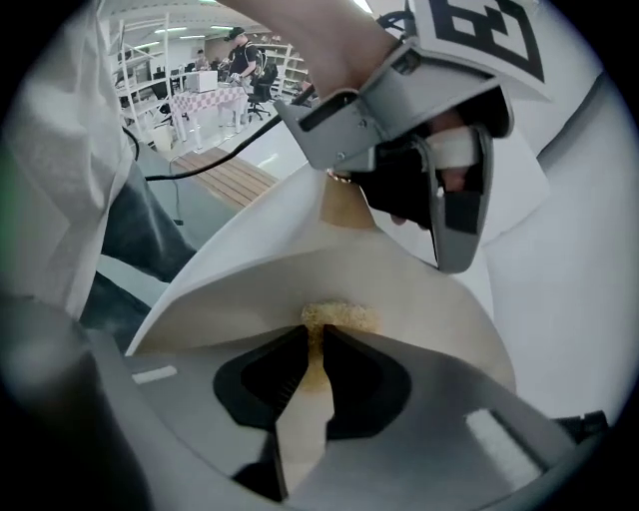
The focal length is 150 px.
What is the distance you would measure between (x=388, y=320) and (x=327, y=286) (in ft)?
0.205

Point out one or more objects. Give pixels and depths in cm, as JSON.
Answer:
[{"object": "yellow sponge", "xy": [339, 316], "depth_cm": 11.3}]

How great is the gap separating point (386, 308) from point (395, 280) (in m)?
0.024

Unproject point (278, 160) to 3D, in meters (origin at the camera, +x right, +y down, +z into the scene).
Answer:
(-0.487, -1.123, 1.665)

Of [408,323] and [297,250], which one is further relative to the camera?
[408,323]

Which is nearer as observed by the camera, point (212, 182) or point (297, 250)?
point (297, 250)

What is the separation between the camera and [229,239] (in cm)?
10.7

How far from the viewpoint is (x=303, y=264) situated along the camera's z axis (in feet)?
0.303

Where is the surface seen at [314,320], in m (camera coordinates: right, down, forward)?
(-0.003, 0.055, 0.110)

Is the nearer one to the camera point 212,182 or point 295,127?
point 295,127

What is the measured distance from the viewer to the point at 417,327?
112 mm

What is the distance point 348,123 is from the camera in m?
0.065

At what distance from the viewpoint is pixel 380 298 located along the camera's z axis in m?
0.110

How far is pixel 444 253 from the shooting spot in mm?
84

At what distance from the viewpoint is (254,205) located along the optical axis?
0.420 feet

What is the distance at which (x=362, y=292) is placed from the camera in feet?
0.352

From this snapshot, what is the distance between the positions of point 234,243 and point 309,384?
126 millimetres

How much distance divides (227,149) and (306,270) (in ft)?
7.740
